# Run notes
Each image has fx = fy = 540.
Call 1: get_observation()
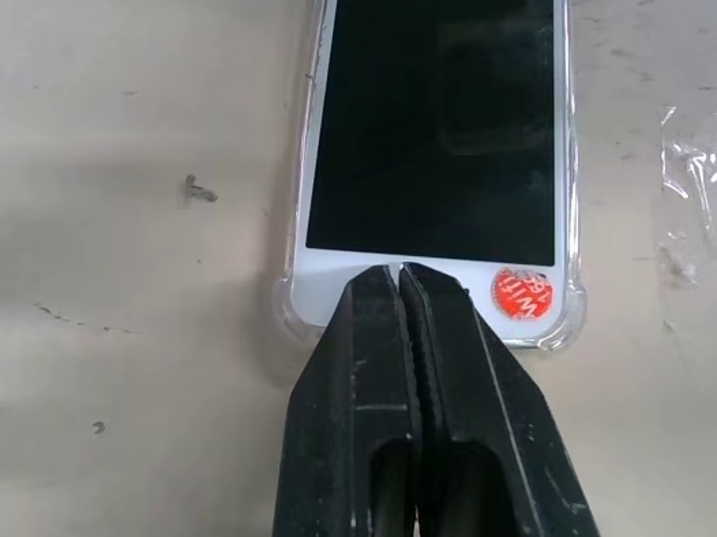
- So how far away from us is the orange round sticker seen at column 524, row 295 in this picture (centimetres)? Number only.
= 11.2
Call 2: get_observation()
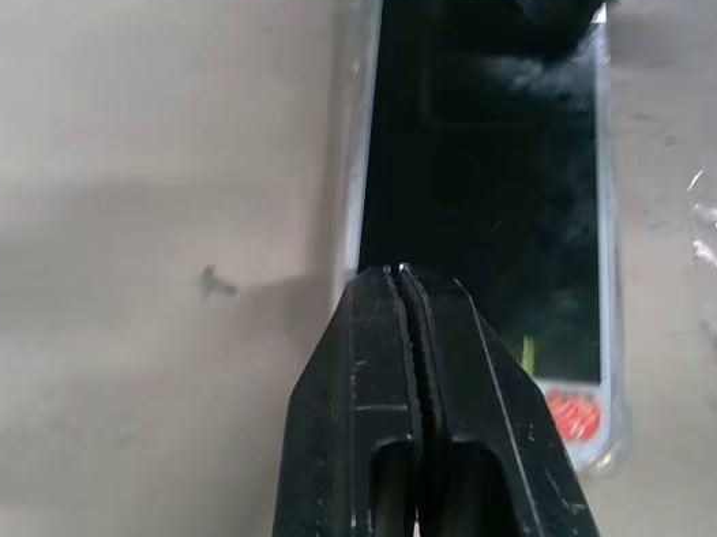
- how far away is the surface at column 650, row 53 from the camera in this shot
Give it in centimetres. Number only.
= 13.9
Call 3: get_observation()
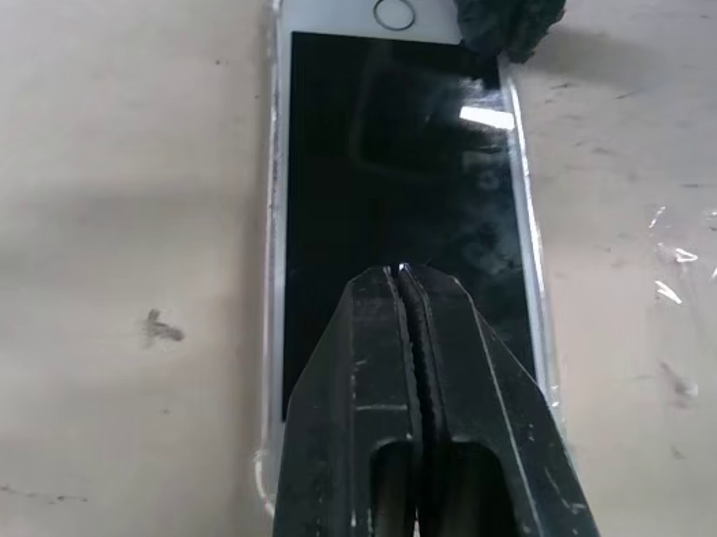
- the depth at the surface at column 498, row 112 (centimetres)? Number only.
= 13.0
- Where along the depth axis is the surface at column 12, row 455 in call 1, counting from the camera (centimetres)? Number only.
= 10.0
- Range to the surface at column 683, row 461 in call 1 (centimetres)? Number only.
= 11.1
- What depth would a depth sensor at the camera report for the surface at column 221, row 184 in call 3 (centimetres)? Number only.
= 11.7
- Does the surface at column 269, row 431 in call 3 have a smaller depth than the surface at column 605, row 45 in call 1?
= yes
